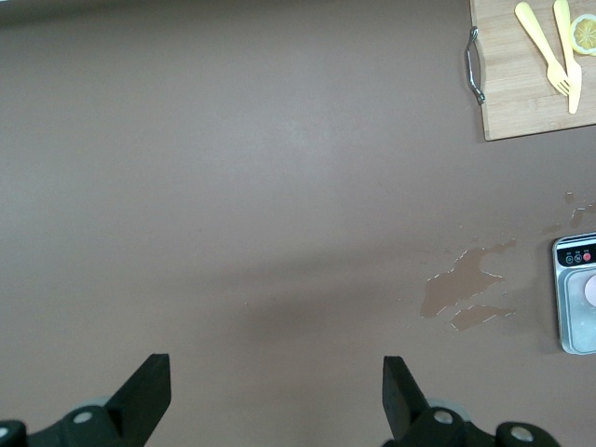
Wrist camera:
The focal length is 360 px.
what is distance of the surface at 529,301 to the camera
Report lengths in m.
0.618
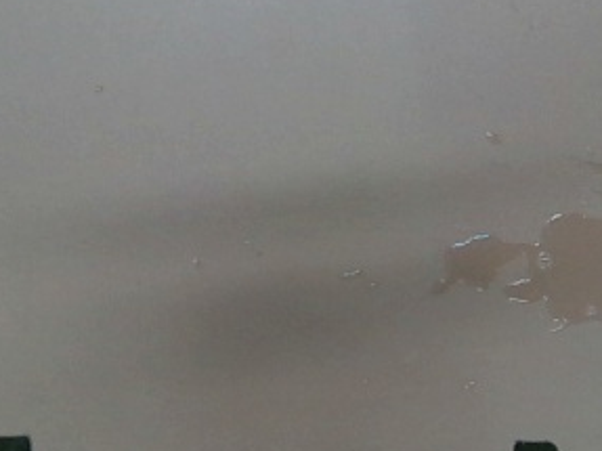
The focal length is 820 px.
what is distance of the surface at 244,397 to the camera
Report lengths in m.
0.647
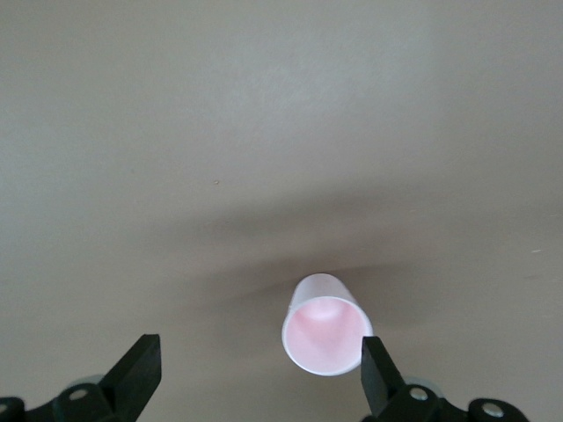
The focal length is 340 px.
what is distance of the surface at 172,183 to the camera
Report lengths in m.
0.353
